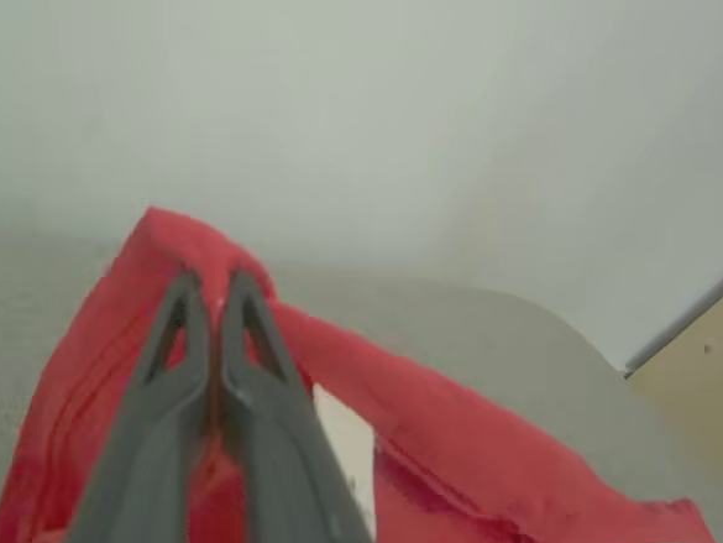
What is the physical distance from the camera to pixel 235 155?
54.4 centimetres

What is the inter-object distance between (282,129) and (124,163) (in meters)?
0.15

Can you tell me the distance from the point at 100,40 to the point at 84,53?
0.052 ft

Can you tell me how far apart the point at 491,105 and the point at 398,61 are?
141 mm

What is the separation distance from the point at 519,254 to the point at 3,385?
73.3cm

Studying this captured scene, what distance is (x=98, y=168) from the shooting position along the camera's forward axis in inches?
18.73

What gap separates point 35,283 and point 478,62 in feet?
1.60

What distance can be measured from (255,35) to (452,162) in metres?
0.30

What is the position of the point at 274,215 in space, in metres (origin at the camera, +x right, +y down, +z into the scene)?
(-0.087, -0.058, 0.619)

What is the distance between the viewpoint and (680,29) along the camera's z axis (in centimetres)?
71.3

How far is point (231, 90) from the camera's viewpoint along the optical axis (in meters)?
0.50

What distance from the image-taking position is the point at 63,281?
302 mm

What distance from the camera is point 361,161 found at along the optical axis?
0.63 metres

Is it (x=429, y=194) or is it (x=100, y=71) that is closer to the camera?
(x=100, y=71)

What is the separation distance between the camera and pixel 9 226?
0.46 m

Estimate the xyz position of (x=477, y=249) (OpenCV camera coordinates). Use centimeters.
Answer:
(14.2, -2.9, 83.5)

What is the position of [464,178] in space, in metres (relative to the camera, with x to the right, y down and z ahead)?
(0.110, -0.105, 0.731)

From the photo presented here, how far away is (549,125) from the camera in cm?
72.9

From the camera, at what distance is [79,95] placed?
16.89 inches
